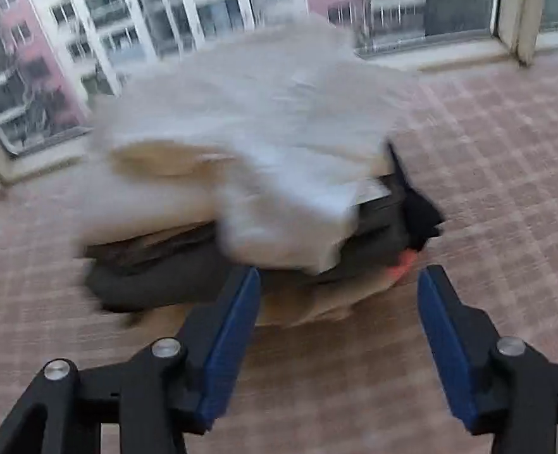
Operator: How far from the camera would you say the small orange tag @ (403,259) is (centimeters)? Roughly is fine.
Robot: 27
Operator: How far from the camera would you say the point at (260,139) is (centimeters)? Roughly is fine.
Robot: 26
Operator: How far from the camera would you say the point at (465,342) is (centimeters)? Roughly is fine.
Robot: 8
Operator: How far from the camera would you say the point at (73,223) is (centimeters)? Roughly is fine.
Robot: 47
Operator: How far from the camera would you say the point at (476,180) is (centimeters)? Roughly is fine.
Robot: 38
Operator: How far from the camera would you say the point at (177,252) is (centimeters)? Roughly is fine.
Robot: 28
